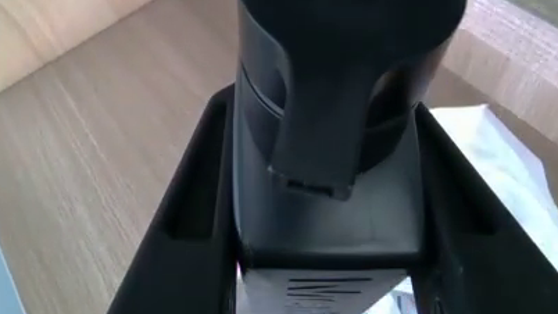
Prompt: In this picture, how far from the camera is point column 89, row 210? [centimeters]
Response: 45.6 cm.

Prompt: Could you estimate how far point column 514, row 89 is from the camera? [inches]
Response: 17.0 in.

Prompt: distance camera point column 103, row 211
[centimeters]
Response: 45.3 cm.

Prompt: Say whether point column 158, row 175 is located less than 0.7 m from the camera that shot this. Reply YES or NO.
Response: YES.

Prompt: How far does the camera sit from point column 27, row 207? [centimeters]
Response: 46.6 cm.

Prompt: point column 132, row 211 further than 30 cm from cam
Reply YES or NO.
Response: YES.

